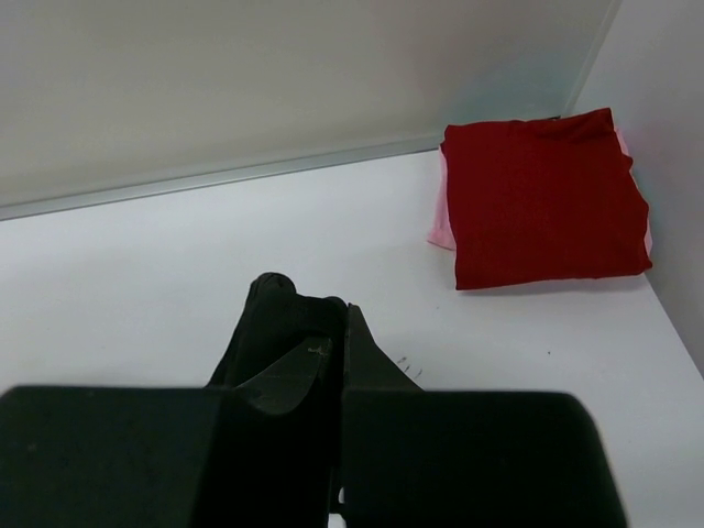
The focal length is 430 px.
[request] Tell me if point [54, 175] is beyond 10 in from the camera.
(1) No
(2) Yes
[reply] 2
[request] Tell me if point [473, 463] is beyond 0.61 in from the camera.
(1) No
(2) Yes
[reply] 2
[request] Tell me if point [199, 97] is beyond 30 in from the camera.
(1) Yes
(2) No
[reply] 2
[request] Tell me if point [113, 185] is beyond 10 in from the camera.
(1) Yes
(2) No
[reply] 1
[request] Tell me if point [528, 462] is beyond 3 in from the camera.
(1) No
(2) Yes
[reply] 1
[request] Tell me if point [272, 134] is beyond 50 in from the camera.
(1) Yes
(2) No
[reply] 2
